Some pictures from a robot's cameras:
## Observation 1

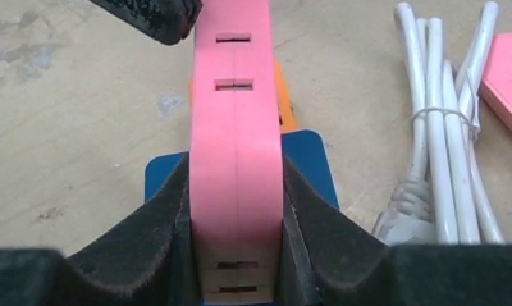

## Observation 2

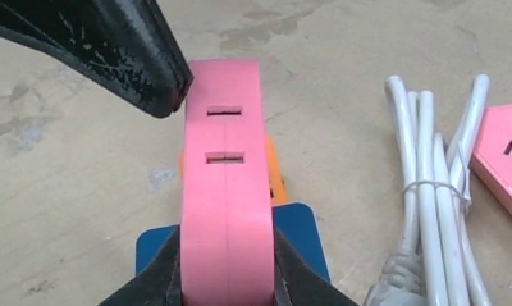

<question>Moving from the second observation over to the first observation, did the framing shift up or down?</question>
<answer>down</answer>
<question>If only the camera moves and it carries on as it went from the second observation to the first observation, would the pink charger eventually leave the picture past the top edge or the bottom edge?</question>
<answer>the top edge</answer>
